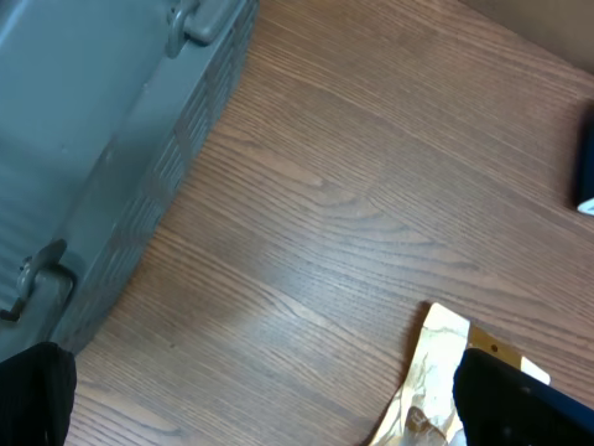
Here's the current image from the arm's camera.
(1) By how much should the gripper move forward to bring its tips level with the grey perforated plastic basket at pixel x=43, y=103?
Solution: In the pointing direction, the distance still to close between the jaws and the grey perforated plastic basket at pixel x=43, y=103 is 34.2 cm.
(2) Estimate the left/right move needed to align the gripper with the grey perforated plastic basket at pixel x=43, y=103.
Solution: The arm's lateral step to align the jaws with the grey perforated plastic basket at pixel x=43, y=103 is 21.9 cm to the left.
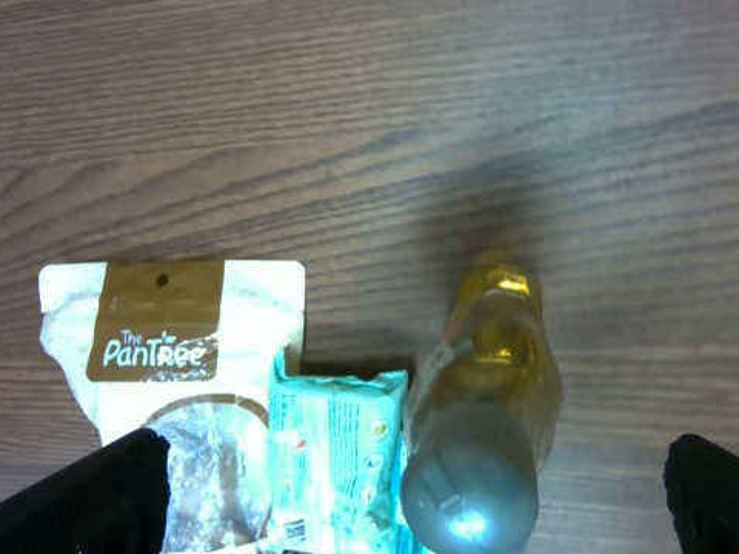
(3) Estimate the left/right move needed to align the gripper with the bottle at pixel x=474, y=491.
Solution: The arm's lateral step to align the jaws with the bottle at pixel x=474, y=491 is 1.0 cm to the right.
